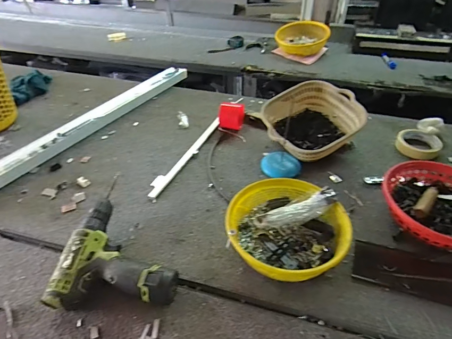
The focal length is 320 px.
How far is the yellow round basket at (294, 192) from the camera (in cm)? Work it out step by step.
Endpoints: (224, 228), (353, 228)
Actual size ≈ 21.3 cm
Apparent size = 353 - 224 = 129 px
Distance = focal length · actual size / apparent size = 320 · 21.3 / 129 = 52.8 cm
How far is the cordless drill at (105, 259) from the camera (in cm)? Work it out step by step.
Endpoints: (48, 281), (177, 281)
Actual size ≈ 21.6 cm
Apparent size = 177 - 48 = 129 px
Distance = focal length · actual size / apparent size = 320 · 21.6 / 129 = 53.6 cm
